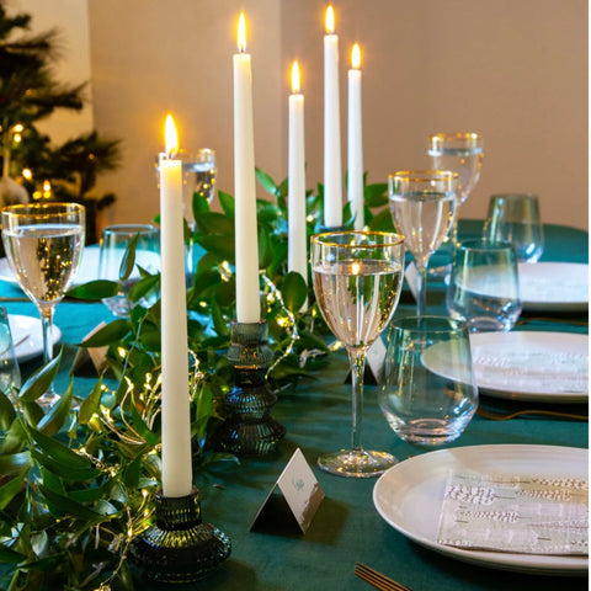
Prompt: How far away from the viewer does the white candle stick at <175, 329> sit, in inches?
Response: 40.2 inches.

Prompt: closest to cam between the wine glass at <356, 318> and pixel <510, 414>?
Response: The nearer one is the wine glass at <356, 318>.

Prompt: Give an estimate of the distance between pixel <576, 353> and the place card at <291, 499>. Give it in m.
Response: 0.557 metres or so.

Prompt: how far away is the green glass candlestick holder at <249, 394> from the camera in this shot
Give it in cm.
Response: Depth: 130.2 centimetres.

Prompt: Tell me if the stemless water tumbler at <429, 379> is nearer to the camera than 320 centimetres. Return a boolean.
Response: true

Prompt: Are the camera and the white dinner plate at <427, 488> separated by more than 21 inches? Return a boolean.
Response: true

